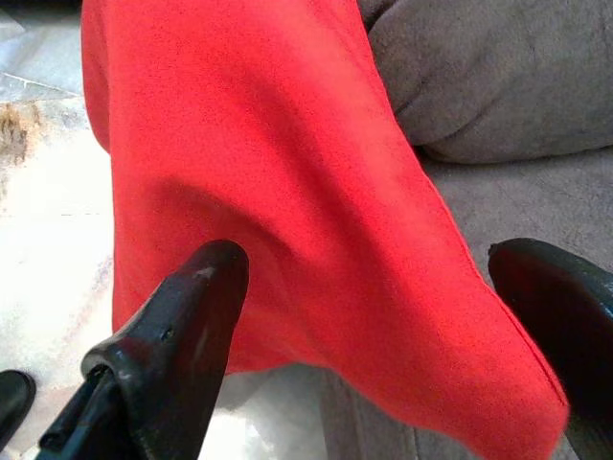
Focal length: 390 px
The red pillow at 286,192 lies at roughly 100 mm from the camera.
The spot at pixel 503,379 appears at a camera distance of 70 mm.
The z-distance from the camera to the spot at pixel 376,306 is 88 mm.
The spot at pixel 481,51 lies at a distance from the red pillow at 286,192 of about 106 mm.
